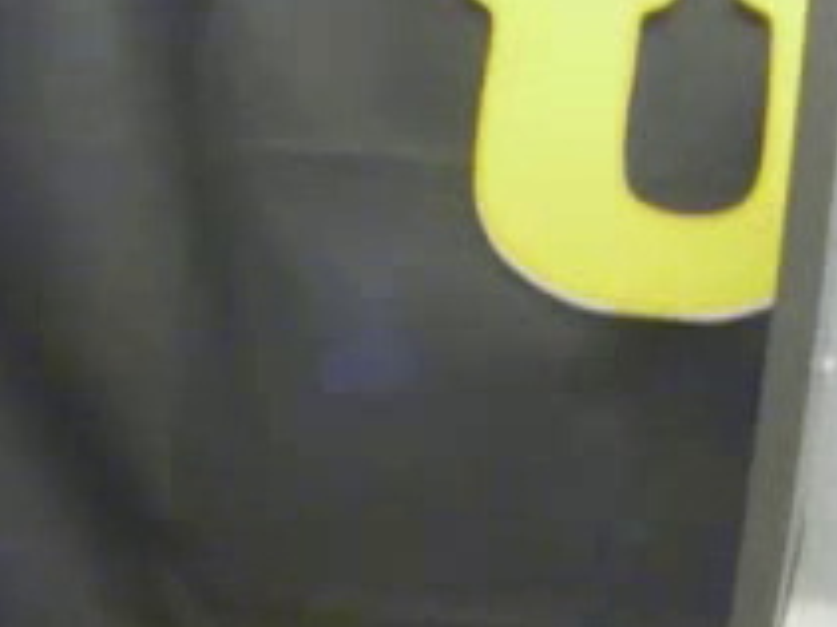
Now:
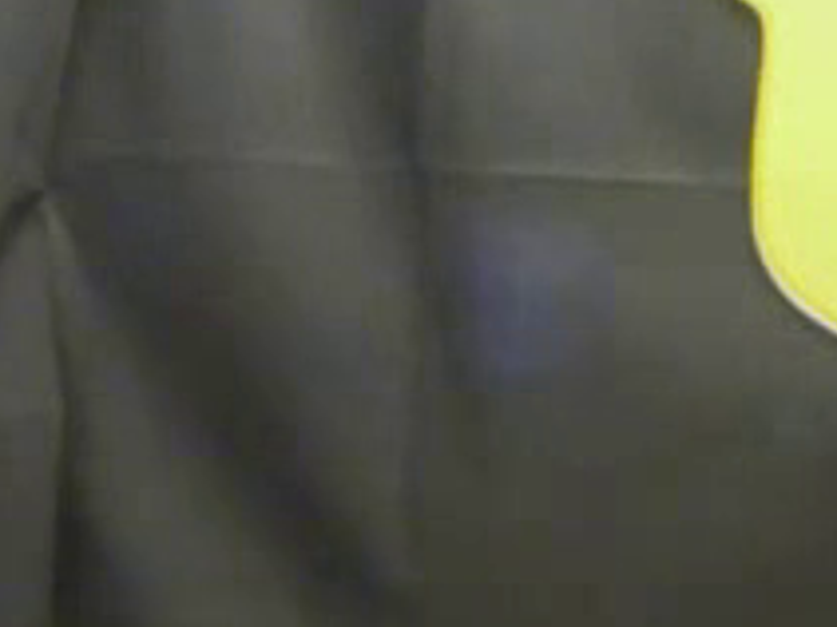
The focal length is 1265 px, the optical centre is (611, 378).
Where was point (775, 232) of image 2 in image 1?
[495, 201]
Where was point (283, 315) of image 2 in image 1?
[76, 273]
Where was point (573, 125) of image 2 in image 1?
[326, 108]
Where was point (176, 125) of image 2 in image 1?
[0, 108]
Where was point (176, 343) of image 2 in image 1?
out of view
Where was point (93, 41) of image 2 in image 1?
out of view
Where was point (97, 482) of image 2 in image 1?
out of view
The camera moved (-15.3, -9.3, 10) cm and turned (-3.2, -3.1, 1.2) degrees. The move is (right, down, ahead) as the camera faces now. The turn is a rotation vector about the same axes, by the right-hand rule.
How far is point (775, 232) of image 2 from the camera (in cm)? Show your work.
Same point in image 1: (495, 201)
Lens distortion: too large to triangulate
Estimated depth ≈ 82.3 cm
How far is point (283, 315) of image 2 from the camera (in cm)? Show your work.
Same point in image 1: (76, 273)
Lens distortion: too large to triangulate
Estimated depth ≈ 89.0 cm
